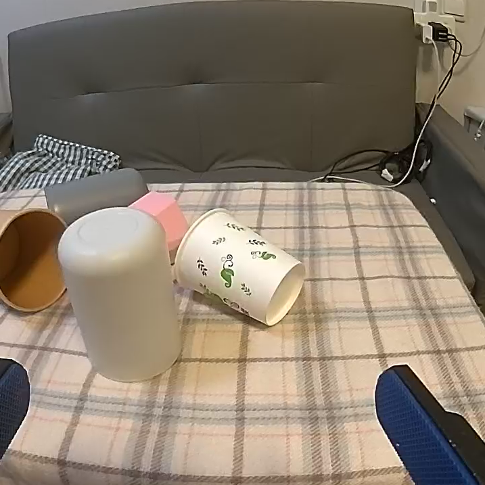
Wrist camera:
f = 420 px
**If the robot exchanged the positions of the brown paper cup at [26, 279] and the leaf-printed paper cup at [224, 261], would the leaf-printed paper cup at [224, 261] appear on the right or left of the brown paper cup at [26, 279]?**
left

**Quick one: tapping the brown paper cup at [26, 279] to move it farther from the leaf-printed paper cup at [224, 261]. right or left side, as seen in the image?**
right

